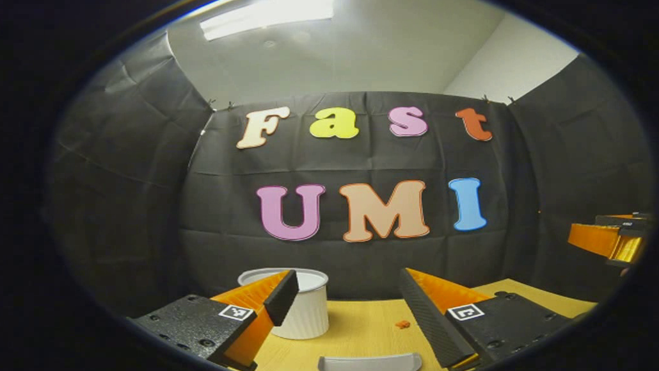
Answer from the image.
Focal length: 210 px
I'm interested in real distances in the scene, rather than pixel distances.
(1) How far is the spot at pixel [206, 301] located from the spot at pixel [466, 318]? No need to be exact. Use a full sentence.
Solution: The distance from the spot at pixel [206, 301] to the spot at pixel [466, 318] is 120 mm.
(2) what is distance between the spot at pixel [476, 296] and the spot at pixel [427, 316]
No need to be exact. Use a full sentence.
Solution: As the crow flies, the spot at pixel [476, 296] to the spot at pixel [427, 316] is 32 mm.
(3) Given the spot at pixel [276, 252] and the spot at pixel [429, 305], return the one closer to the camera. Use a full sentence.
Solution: The nearer to the camera, of the spot at pixel [276, 252] and the spot at pixel [429, 305], is the spot at pixel [429, 305].
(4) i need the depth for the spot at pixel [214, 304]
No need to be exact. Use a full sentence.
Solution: The range from the camera to the spot at pixel [214, 304] is 71 mm.
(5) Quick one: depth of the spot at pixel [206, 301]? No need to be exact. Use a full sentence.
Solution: The camera is separated from the spot at pixel [206, 301] by 72 mm.
